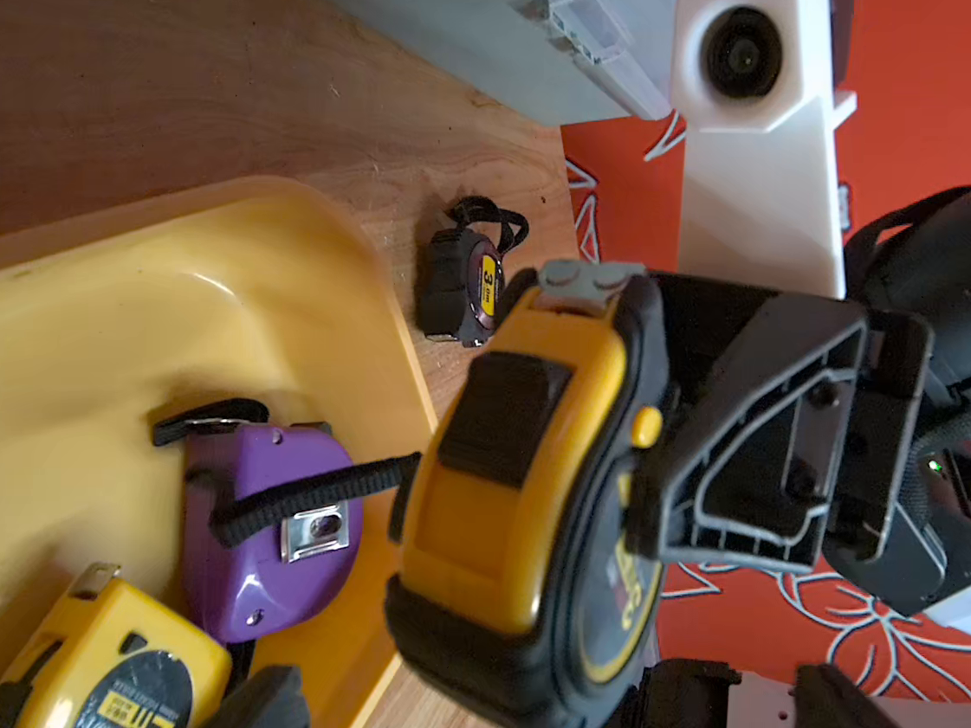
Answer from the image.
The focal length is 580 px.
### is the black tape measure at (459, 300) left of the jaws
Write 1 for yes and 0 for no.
1

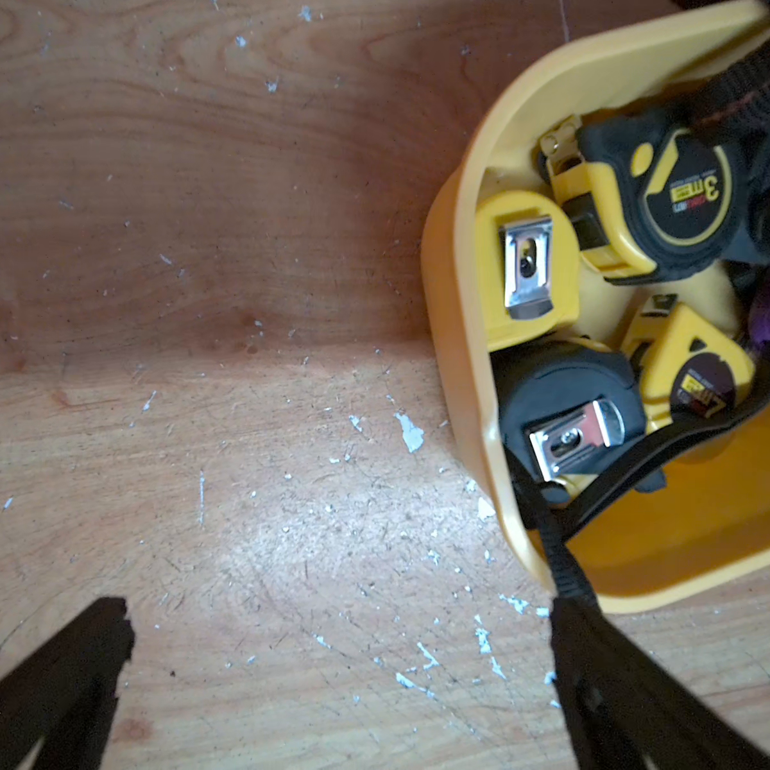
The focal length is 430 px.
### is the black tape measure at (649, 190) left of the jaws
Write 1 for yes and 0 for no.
0

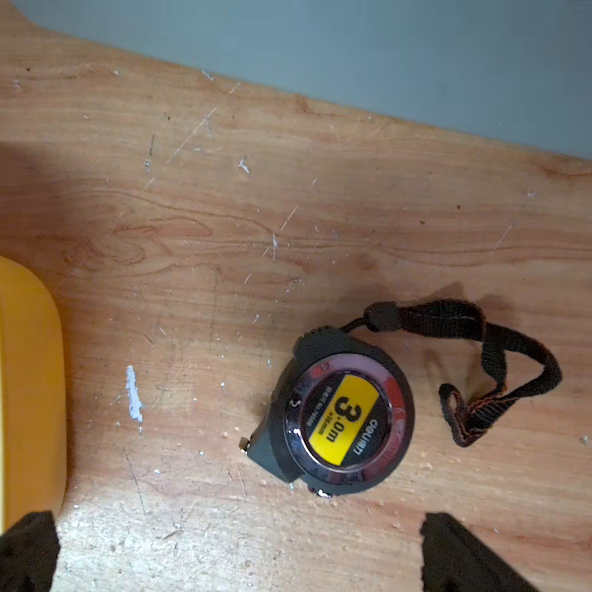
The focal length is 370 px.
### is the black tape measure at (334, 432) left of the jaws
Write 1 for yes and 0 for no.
0

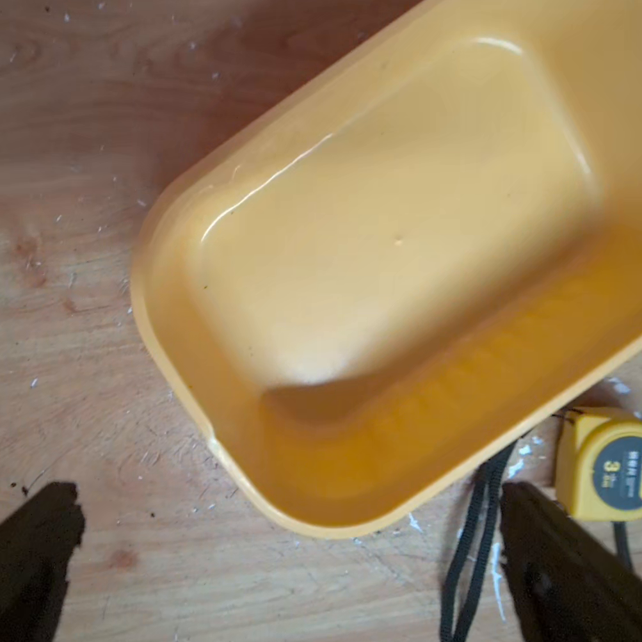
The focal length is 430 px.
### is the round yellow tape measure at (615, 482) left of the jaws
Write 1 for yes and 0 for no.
0

